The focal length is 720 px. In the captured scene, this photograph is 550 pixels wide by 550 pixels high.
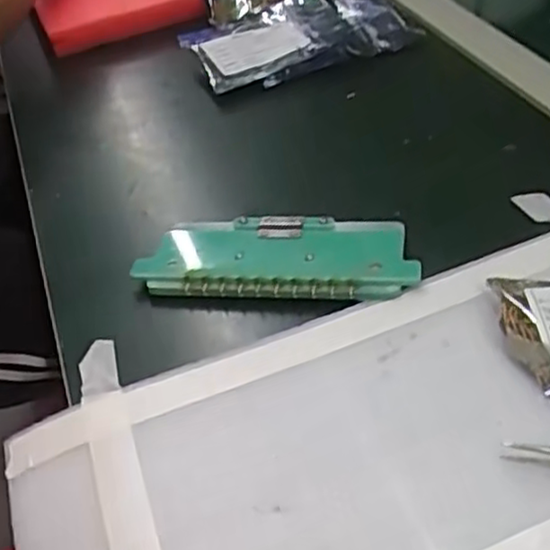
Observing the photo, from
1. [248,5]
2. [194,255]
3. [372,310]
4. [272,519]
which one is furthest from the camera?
[248,5]

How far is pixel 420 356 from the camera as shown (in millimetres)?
340

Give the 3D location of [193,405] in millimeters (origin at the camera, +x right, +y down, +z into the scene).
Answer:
(-38, 61, 335)

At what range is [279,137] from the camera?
514mm

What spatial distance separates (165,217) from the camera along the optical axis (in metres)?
0.47

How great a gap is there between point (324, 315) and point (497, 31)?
0.95 m

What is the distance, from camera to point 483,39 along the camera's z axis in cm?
115.8

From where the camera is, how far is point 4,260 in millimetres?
745

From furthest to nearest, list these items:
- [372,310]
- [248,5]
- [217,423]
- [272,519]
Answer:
[248,5] > [372,310] > [217,423] > [272,519]

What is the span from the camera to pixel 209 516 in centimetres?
29.5

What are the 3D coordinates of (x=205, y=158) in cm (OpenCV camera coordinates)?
(-4.8, -8.0, 49.2)

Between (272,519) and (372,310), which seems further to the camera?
(372,310)

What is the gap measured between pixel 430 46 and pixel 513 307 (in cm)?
31.9

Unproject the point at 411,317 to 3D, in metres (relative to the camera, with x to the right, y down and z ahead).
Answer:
(0.069, 0.021, 0.363)

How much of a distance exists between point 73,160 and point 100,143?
0.97 inches

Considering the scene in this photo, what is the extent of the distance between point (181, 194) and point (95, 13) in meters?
0.28

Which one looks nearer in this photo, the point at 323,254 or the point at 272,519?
the point at 272,519

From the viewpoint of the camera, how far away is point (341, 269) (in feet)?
1.27

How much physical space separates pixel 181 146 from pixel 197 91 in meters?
0.08

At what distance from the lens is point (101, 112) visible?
58.0 centimetres

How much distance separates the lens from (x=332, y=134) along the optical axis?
20.55 inches

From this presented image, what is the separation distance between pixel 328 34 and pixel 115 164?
212 mm

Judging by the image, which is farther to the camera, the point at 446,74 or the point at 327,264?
the point at 446,74
